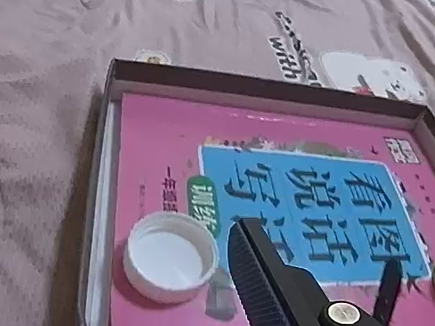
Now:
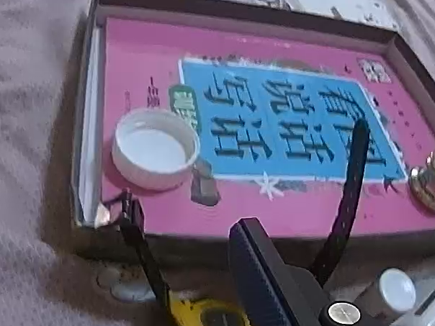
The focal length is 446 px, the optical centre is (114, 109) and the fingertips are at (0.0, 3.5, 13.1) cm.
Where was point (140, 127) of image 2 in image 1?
[155, 230]
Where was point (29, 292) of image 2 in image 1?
out of view
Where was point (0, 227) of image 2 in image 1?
out of view
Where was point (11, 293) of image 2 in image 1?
out of view
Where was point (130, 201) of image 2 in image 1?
out of view
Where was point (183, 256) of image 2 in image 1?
out of view
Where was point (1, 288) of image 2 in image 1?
out of view
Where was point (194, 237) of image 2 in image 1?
out of view
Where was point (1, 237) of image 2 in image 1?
out of view
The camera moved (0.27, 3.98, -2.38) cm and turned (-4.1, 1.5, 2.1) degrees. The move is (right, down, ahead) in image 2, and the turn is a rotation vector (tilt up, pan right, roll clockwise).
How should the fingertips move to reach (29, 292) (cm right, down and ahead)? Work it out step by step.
Match in image 1: out of view, so can't triangulate
Estimated depth ≈ 19.6 cm
Right of the camera ≈ -4.0 cm
Down from the camera ≈ 8.7 cm
Offset = (right, down, depth) - fingertips = (-4.0, 8.7, 19.6) - (0.0, 3.5, 13.1) = (-4.0, 5.2, 6.5) cm
Is that point where the fingertips would close? no
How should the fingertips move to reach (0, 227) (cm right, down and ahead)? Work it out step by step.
Match in image 1: out of view, so can't triangulate
Estimated depth ≈ 21.2 cm
Right of the camera ≈ -5.7 cm
Down from the camera ≈ 5.9 cm
Offset = (right, down, depth) - fingertips = (-5.7, 5.9, 21.2) - (0.0, 3.5, 13.1) = (-5.7, 2.4, 8.1) cm
Is that point where the fingertips would close? no
